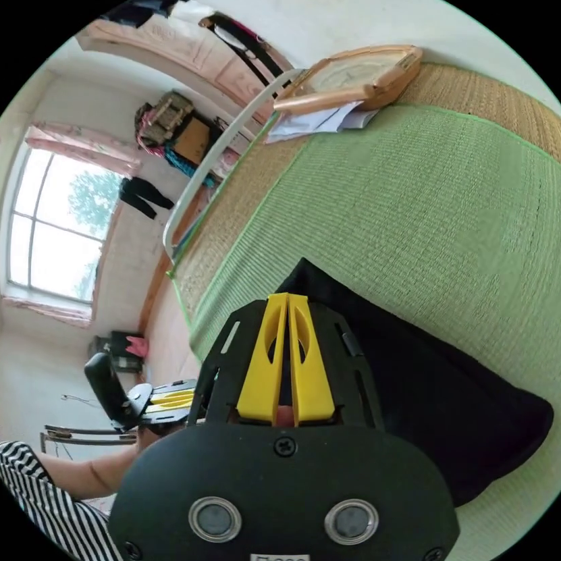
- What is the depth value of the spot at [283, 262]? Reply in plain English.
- Roughly 31.0 cm from the viewpoint.
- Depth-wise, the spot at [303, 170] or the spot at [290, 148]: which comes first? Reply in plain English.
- The spot at [303, 170] is in front.
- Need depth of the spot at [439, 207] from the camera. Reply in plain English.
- It's 17.5 cm away.
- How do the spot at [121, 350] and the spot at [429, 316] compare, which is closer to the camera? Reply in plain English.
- That would be the spot at [429, 316].
